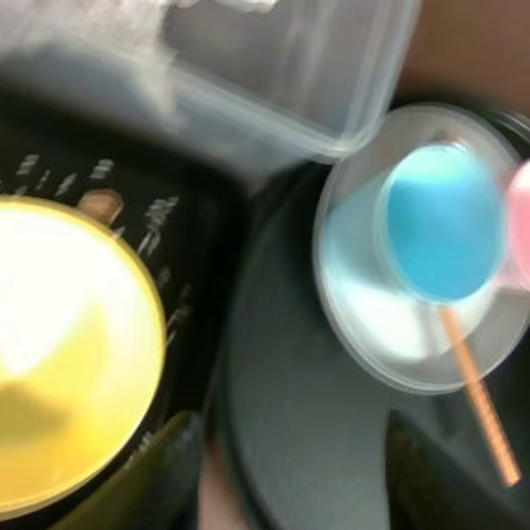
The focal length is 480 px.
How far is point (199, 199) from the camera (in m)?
0.27
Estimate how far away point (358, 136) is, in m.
0.20
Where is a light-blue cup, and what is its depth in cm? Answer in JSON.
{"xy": [415, 228], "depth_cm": 26.8}
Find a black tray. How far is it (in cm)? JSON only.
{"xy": [156, 177], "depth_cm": 26.1}
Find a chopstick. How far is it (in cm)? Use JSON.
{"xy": [496, 442], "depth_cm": 32.3}
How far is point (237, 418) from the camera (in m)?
0.28
